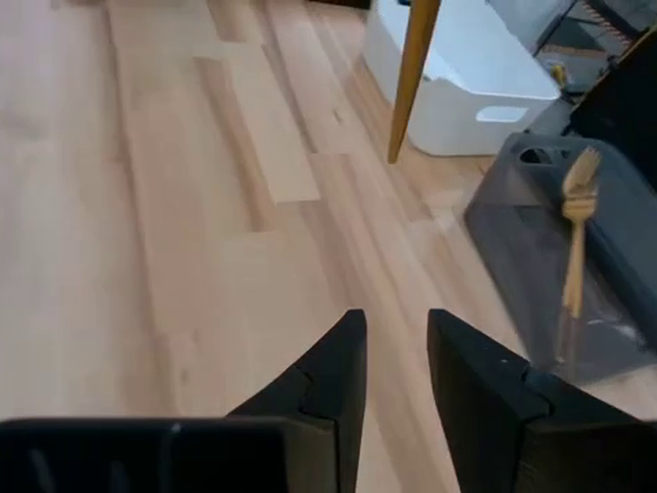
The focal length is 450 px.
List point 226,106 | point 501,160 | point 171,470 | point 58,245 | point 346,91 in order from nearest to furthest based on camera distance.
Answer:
point 171,470
point 58,245
point 501,160
point 226,106
point 346,91

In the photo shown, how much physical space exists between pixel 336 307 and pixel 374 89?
27.3 centimetres

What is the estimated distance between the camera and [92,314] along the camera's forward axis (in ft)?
0.852

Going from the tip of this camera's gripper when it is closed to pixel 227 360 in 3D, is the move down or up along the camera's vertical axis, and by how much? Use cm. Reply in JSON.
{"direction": "down", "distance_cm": 4.8}

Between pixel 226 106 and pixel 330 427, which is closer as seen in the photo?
pixel 330 427

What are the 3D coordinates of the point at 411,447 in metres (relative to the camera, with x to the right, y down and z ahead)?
(0.050, 0.120, 0.263)

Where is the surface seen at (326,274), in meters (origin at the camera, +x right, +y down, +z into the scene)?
(-0.001, 0.020, 0.319)

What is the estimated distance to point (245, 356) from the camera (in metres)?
0.269

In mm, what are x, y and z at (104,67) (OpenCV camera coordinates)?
(-182, -146, 378)

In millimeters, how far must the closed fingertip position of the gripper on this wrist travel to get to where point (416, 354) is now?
206

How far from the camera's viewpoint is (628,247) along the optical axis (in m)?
0.388

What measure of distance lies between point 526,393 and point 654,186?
252.2 cm

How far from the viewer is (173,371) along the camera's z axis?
253mm

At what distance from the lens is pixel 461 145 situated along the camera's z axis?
0.431 meters

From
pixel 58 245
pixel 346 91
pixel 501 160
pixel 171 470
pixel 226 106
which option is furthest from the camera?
pixel 346 91

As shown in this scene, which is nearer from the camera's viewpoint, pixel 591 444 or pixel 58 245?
pixel 591 444

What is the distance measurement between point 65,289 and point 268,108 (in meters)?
0.228

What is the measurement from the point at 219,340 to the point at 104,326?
62mm

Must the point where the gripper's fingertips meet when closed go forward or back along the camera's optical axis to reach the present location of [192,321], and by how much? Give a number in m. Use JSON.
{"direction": "forward", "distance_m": 0.165}

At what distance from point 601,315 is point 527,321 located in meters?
0.104

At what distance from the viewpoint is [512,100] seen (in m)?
0.388

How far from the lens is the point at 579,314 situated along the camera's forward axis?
1.212 feet

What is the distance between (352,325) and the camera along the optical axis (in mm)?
94

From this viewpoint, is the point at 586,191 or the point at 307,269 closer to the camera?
the point at 307,269

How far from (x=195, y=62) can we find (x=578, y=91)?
2.829 metres

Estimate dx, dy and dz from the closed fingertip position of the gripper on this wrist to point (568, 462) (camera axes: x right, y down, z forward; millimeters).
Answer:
(9, 6, -59)

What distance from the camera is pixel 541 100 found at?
0.401 meters
